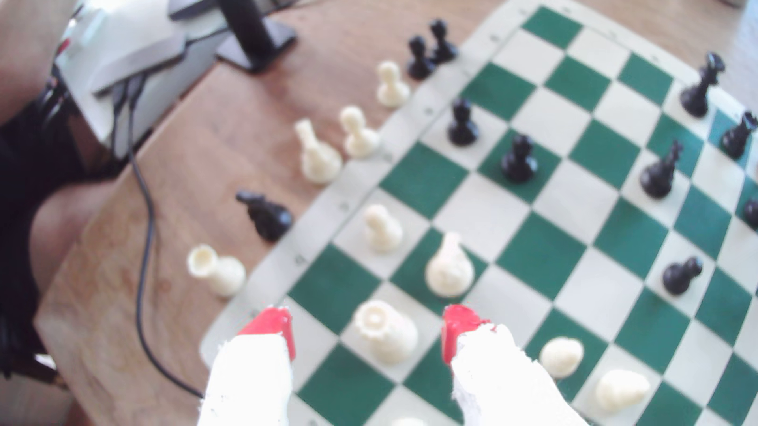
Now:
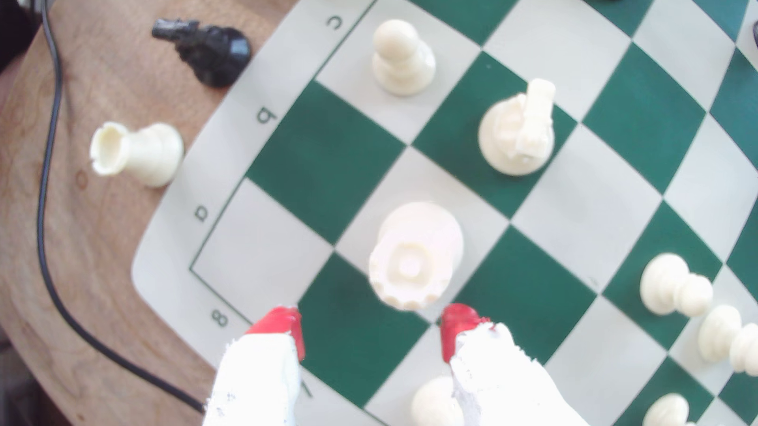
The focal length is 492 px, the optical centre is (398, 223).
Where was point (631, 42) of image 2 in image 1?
[531, 209]
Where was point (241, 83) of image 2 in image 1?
[284, 240]
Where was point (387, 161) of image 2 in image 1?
[372, 288]
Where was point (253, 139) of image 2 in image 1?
[291, 274]
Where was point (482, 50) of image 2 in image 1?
[430, 225]
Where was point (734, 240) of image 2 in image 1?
[618, 327]
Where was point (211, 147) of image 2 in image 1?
[265, 276]
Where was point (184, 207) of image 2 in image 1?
[243, 310]
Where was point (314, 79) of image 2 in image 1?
[331, 241]
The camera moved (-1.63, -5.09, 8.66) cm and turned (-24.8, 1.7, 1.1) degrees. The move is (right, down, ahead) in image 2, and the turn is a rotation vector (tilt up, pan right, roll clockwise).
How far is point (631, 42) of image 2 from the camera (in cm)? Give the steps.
Match in image 1: (531, 209)
Lens distortion: too large to triangulate
Estimated depth ~ 13.1 cm
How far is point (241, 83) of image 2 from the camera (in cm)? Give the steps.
Match in image 1: (284, 240)
Lens distortion: too large to triangulate
Estimated depth ~ 14.3 cm
